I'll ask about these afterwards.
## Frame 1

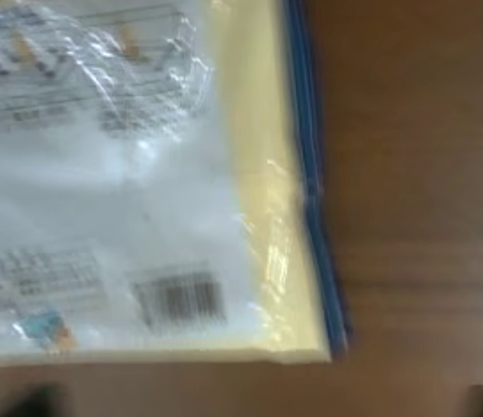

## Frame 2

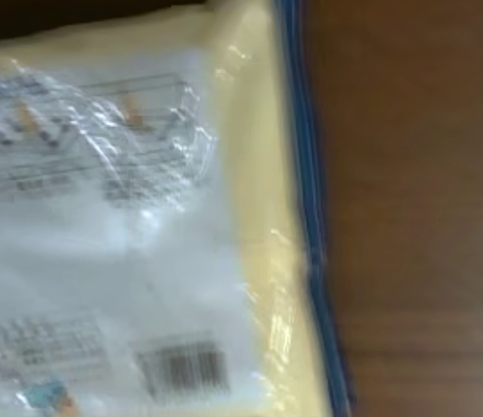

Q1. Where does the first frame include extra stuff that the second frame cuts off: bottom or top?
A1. bottom

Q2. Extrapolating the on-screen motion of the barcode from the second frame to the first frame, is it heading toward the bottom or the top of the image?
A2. the top

